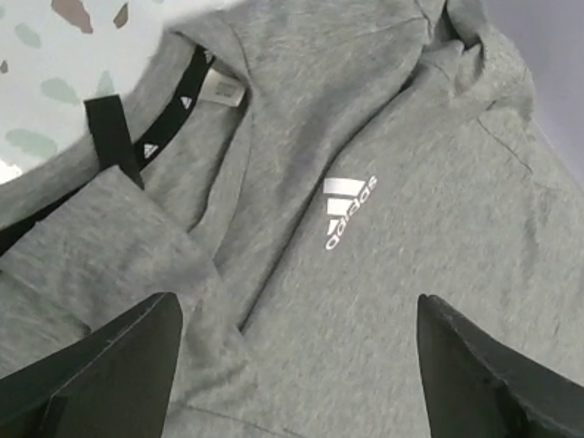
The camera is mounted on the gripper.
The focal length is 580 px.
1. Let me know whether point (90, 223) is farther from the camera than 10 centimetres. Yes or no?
Yes.
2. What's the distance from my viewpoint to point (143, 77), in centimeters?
28.0 centimetres.
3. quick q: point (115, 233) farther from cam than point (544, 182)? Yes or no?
No.
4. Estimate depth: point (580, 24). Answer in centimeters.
It's roughly 38.1 centimetres from the lens.
